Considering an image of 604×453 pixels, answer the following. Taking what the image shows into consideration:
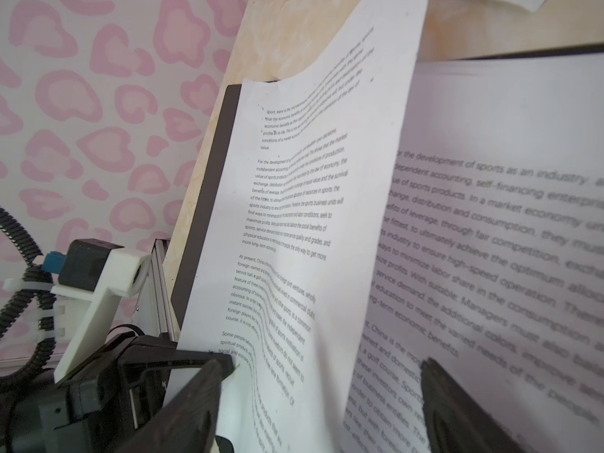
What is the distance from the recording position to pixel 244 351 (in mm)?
214

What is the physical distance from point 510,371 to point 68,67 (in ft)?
1.848

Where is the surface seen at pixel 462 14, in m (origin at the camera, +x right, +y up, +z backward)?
(0.078, 0.097, -0.122)

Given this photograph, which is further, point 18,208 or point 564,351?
point 18,208

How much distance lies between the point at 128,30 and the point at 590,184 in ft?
1.749

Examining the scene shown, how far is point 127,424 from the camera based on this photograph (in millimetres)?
191

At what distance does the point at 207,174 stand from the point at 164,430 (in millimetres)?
337

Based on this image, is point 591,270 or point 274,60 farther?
point 274,60

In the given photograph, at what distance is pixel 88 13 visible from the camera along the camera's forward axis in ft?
1.222

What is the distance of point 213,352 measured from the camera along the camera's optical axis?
0.722 ft

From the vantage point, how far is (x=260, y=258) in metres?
0.217

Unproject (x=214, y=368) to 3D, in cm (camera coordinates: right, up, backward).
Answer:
(-3.0, -4.6, -9.2)

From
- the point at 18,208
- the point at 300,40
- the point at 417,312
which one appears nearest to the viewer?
the point at 417,312

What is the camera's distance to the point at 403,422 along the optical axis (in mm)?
112

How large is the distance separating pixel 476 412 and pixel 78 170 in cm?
57.7

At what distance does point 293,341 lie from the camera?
0.497ft

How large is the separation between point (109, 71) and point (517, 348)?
548mm

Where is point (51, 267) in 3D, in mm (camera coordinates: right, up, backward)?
(-174, -26, -194)

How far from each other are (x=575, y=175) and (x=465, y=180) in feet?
0.111

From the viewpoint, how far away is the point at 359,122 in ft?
0.429

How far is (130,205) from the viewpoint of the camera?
20.07 inches

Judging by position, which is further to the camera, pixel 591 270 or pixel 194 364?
pixel 194 364

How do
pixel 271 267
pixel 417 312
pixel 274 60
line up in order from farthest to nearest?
pixel 274 60, pixel 271 267, pixel 417 312
